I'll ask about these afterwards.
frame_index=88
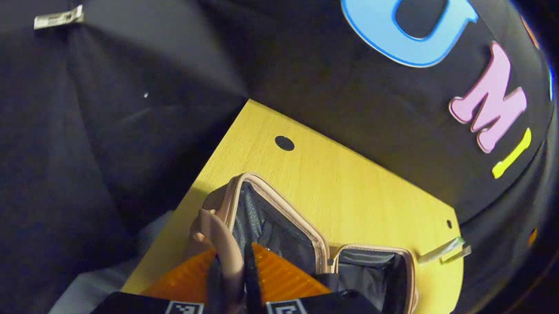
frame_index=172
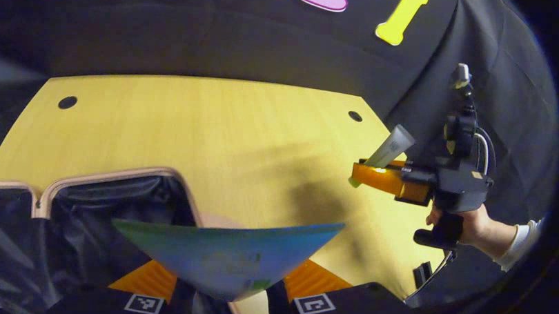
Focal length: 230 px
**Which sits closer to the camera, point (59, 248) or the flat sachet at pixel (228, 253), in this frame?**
the flat sachet at pixel (228, 253)

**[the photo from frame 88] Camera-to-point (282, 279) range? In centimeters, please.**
about 9.9 centimetres

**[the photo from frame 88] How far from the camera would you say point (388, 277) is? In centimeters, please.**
about 31.9 centimetres

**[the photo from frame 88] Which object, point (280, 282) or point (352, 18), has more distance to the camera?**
point (352, 18)

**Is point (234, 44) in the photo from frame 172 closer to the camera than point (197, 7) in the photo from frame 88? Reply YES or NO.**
NO

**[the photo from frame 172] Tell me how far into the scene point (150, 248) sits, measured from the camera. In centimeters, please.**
about 6.0 centimetres

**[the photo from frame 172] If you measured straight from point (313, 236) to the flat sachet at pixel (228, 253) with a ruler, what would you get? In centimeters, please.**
about 2.8 centimetres

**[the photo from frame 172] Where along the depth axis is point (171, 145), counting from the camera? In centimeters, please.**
about 41.5 centimetres

